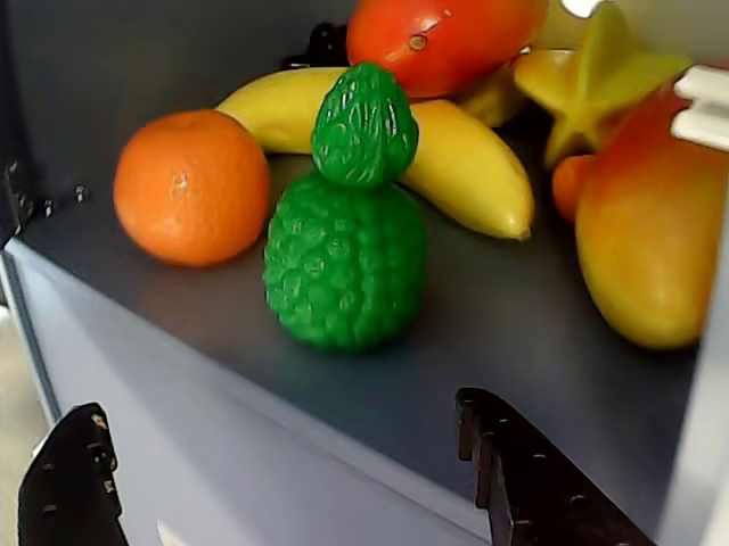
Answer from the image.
**Question:** From the camera, how far is the green pineapple at x=347, y=243? [centimeters]
**Answer:** 17.2 cm

**Question:** What's the z-distance of the surface at x=591, y=353 from the camera? [centimeters]
**Answer:** 19.7 cm

**Question:** what is distance between the banana at x=457, y=149 and the mango at x=644, y=250
[centimeters]
**Answer:** 8.6 cm

**Question:** Is it the case that the star fruit at x=598, y=80 is closer to the camera than the mango at x=644, y=250? Return a boolean.
**Answer:** False

**Question:** How far back from the surface at x=653, y=116 is the red fruit at x=445, y=40 along the optical axis? [centimeters]
**Answer:** 3.8 cm

